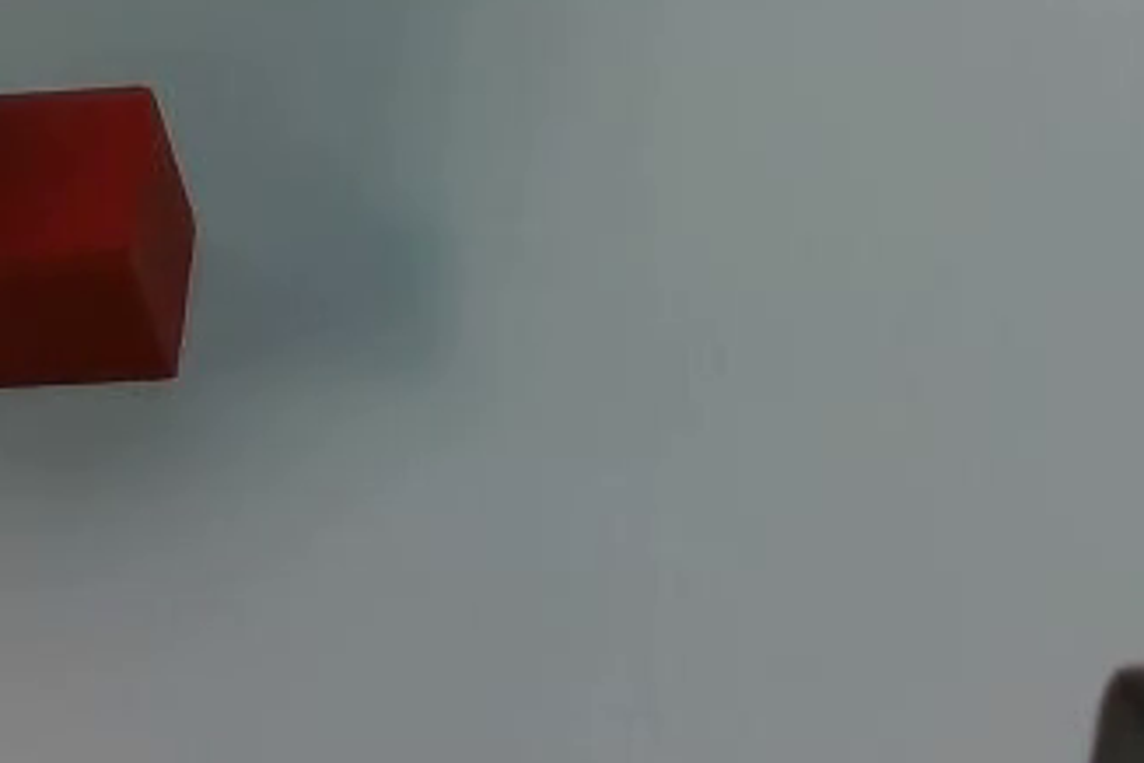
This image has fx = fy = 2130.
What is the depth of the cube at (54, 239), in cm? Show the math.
Real size ≈ 6.9 cm
Edge pixels: (47, 91), (61, 384)
Size in the image = sqrt((61 - 47)^2 + (384 - 91)^2) = 293 px
Depth = focal length * real size / size in the image = 2130 * 6.9 / 293 = 50.2 cm
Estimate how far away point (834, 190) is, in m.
0.514
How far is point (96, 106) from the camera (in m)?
0.488
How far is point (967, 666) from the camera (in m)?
0.429
